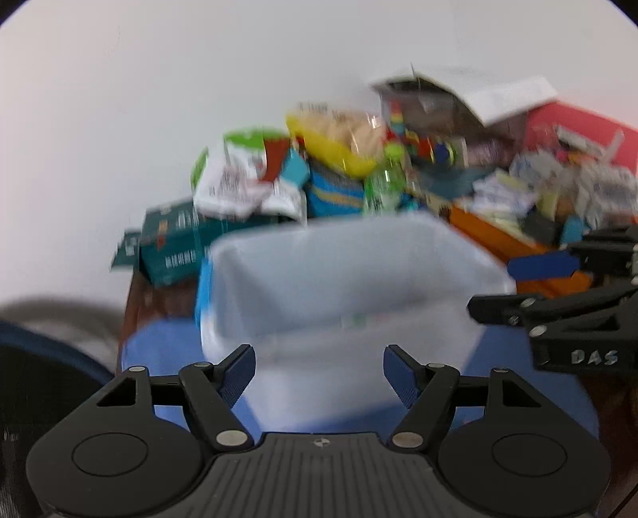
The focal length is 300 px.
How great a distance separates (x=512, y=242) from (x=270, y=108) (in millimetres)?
571

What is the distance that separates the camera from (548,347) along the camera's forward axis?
9.4 centimetres

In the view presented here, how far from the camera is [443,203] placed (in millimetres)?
653

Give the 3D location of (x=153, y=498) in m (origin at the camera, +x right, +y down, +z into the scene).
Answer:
(-0.030, 0.039, 0.037)

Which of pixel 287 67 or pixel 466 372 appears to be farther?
pixel 287 67

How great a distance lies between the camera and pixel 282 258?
0.34 meters

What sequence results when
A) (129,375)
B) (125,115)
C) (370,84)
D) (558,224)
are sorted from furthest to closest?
(370,84), (125,115), (558,224), (129,375)

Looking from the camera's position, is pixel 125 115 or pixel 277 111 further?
pixel 277 111

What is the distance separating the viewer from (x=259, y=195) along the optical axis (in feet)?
1.43

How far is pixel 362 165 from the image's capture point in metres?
0.46

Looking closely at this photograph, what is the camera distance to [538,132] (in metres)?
0.46

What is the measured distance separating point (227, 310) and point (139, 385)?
21.2cm

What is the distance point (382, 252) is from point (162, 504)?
362 mm

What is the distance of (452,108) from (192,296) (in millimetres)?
599

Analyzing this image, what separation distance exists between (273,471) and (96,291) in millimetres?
814

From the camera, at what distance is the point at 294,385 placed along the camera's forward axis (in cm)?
22.3

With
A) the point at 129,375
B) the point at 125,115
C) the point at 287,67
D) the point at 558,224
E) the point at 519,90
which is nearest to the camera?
the point at 129,375

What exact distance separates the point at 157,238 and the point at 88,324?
46.2 centimetres

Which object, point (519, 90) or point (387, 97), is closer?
point (519, 90)

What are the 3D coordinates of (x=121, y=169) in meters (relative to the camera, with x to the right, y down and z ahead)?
(-0.438, -0.252, 0.517)

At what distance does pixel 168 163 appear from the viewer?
0.56 meters

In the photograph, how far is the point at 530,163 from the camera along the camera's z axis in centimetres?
47.8

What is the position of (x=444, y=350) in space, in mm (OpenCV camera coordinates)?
(117, 63, 257)
